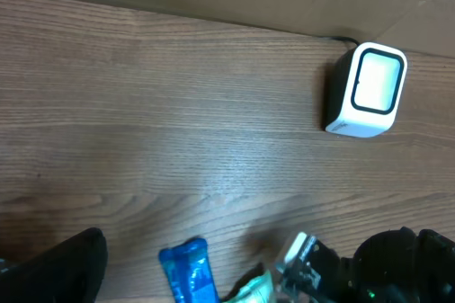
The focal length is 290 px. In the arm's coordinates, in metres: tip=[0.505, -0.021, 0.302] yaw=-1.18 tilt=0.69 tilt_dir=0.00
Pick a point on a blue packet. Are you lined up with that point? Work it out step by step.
Blue packet: pixel (183, 259)
Spot straight below the gripper: (185, 206)
Error right in the image ≈ 0.000 m
Error up in the image ≈ -0.065 m
Image right, in the arm's axes = (cos(yaw), sin(yaw)) = (cos(-1.18), sin(-1.18)) = (0.381, -0.925)
Image up, in the arm's axes = (-sin(yaw), cos(yaw)) = (0.925, 0.381)
Move = error right × image right + error up × image up = 0.000 × (0.381, -0.925) + (-0.065) × (0.925, 0.381) = (-0.060, -0.025) m
Target = tip + move = (0.505, -0.021) + (-0.060, -0.025) = (0.445, -0.046) m
Length of the move = √((-0.060)² + (-0.025)²) = 0.065 m
Lined up (within 0.02 m)? 0.065 ≥ 0.02, so no
